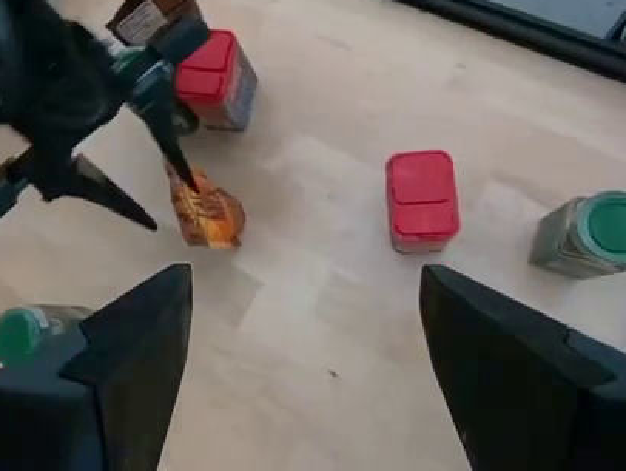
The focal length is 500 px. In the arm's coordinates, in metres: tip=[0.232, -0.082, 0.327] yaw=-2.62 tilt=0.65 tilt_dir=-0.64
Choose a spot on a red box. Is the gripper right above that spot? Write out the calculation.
Red box: at (421, 190)
Where the gripper would land: (385, 305)
Offset right in the image ≈ 0.034 m
Offset up in the image ≈ 0.079 m
Image right, in the arm's axes = (cos(yaw), sin(yaw)) = (cos(-2.62), sin(-2.62)) = (-0.867, -0.498)
Image up, in the arm's axes = (-sin(yaw), cos(yaw)) = (0.498, -0.867)
Move = offset right × image right + offset up × image up = 0.034 × (-0.867, -0.498) + 0.079 × (0.498, -0.867) = (0.010, -0.085) m
New position = tip + move = (0.232, -0.082) + (0.010, -0.085) = (0.242, -0.167) m
Distance to move = √(0.010² + (-0.085)²) = 0.086 m
Lined up (within 0.02 m)? 0.086 ≥ 0.02, so no
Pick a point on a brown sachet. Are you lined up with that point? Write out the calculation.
Brown sachet: at (161, 0)
Where the gripper would land: (385, 305)
Offset right in the image ≈ -0.168 m
Offset up in the image ≈ 0.255 m
Image right, in the arm's axes = (cos(yaw), sin(yaw)) = (cos(-2.62), sin(-2.62)) = (-0.867, -0.498)
Image up, in the arm's axes = (-sin(yaw), cos(yaw)) = (0.498, -0.867)
Move = offset right × image right + offset up × image up = -0.168 × (-0.867, -0.498) + 0.255 × (0.498, -0.867) = (0.273, -0.137) m
New position = tip + move = (0.232, -0.082) + (0.273, -0.137) = (0.505, -0.219) m
Distance to move = √(0.273² + (-0.137)²) = 0.305 m
Lined up (within 0.02 m)? 0.305 ≥ 0.02, so no
